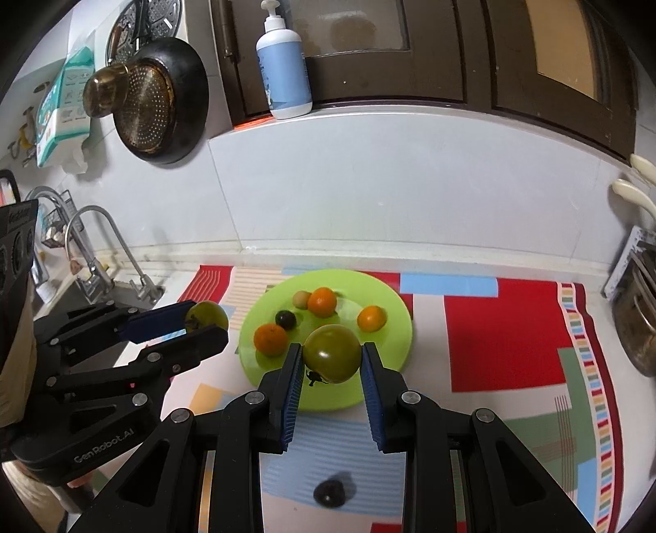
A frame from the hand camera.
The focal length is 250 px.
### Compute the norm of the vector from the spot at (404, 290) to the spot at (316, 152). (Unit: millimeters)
223 millimeters

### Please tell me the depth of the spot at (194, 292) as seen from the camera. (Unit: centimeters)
40.8 centimeters

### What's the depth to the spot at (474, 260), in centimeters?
33.0 centimeters

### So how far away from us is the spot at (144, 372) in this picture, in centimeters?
8.0 centimeters

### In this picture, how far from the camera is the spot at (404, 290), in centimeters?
35.3 centimeters

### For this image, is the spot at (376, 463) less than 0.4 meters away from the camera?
yes

